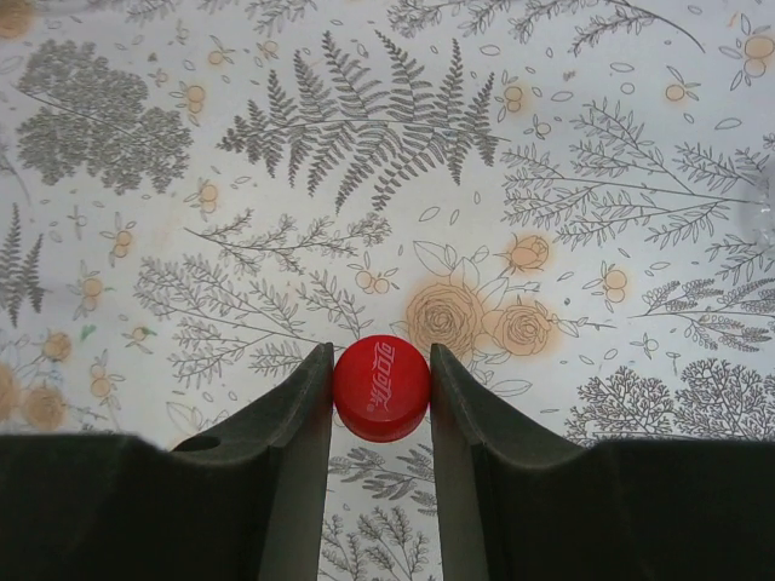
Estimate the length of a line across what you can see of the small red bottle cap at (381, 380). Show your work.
Real size: about 3.2 cm
Edge pixels: (381, 334), (381, 442)
Apparent size = 442 - 334 = 108 px
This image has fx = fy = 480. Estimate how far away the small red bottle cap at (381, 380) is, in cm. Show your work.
Depth = focal length * real size / apparent size = 480 * 3.2 / 108 = 14.2 cm
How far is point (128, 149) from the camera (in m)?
0.283
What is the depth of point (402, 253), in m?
0.255
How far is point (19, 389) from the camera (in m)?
0.294
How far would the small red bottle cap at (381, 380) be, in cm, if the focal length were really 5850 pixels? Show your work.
Depth = focal length * real size / apparent size = 5850 * 3.2 / 108 = 173.3 cm
